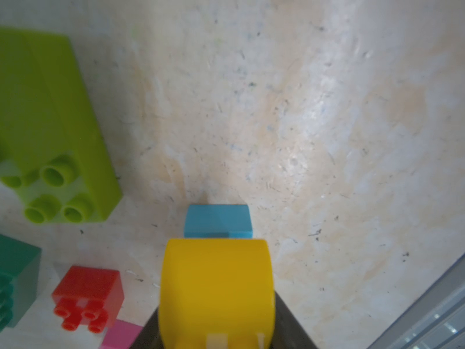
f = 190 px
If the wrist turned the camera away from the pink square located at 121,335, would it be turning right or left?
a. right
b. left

a

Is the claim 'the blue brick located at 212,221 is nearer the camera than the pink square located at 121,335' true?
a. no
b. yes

b

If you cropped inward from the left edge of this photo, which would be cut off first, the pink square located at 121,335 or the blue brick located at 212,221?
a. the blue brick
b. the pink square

b

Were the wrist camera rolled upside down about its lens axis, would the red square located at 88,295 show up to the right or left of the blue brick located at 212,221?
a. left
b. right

b

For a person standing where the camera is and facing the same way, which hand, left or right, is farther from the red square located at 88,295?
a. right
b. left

a

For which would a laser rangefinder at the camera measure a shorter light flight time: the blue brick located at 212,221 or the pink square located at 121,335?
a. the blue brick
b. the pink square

a

